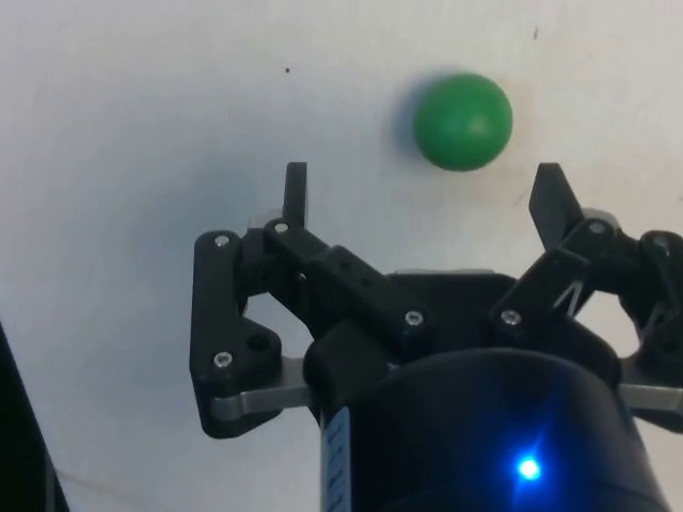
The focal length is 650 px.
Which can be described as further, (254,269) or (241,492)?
(241,492)

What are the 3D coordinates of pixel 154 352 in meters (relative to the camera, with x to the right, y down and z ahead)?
(-0.122, 0.055, 0.420)

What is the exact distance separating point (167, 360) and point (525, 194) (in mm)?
247

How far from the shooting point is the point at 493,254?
1.206ft

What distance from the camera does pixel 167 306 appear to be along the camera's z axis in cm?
39.7

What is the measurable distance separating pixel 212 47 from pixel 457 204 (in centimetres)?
14.7

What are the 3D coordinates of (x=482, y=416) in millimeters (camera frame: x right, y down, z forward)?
(23, 25, 108)

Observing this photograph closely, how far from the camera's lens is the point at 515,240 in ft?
1.186

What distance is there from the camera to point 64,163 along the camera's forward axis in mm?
340

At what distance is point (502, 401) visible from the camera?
110 millimetres

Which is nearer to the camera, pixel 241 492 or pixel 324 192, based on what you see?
pixel 324 192

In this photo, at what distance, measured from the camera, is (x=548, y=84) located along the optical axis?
30.8 centimetres

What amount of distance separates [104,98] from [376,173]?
0.456 feet

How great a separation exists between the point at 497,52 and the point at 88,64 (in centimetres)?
19.1

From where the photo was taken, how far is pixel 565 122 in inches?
12.58

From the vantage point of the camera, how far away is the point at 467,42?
0.976 feet

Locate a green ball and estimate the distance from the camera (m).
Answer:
(464, 121), 0.278 m

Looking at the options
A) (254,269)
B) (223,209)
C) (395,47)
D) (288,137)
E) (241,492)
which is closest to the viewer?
(254,269)
